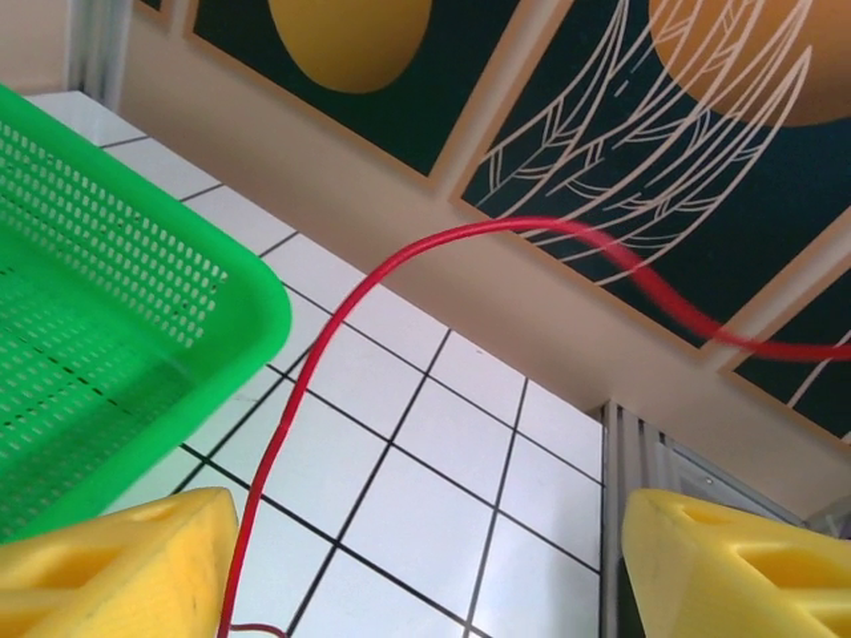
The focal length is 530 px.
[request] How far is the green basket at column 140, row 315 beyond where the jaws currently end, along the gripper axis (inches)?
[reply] Roughly 10.5 inches ahead of the tips.
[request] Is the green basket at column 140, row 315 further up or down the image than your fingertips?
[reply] In the image, the green basket at column 140, row 315 appears further up.
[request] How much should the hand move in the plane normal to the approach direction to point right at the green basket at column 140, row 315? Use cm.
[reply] Go 20.6 centimetres to the left and 9.0 centimetres down.
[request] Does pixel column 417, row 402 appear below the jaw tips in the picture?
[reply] No.
